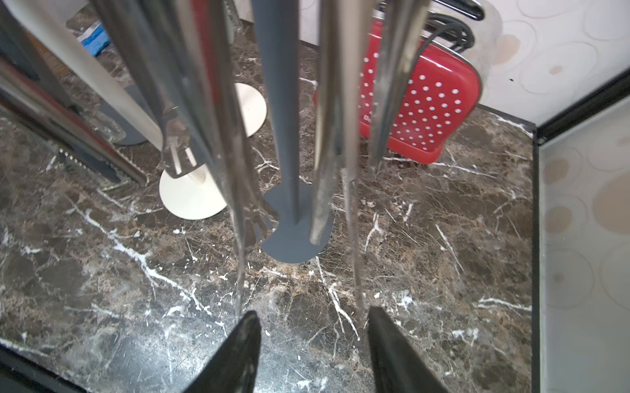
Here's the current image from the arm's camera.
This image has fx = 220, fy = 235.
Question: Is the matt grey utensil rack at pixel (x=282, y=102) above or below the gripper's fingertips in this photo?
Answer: above

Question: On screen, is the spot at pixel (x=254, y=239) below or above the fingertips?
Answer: above

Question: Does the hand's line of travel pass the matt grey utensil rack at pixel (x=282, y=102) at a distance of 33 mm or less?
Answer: no

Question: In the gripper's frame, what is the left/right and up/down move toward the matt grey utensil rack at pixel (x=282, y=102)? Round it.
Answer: 2 cm left, 8 cm up

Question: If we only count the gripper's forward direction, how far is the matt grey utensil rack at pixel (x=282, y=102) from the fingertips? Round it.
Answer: ~6 cm

